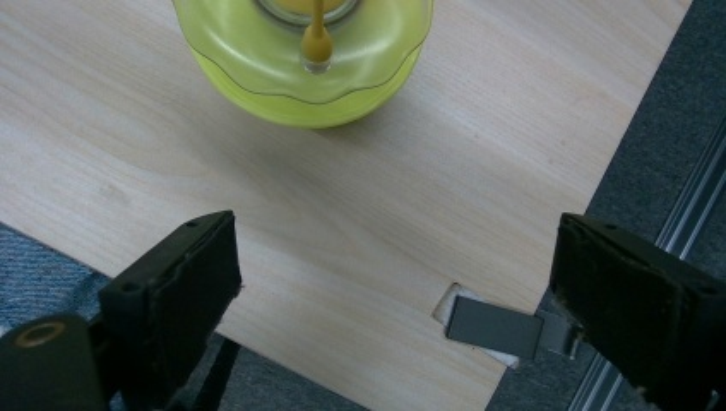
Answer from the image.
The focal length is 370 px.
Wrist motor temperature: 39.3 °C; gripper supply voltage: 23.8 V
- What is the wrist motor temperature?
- The wrist motor temperature is 39.3 °C.
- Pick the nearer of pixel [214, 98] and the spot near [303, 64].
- the spot near [303, 64]
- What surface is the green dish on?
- It is on a light wood-grain tabletop.
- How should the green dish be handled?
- Grip it gently by the rim and keep it level so that nothing on it tips over.
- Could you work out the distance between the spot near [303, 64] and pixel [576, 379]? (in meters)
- 1.08 meters
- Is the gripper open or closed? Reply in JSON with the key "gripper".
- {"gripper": "open"}
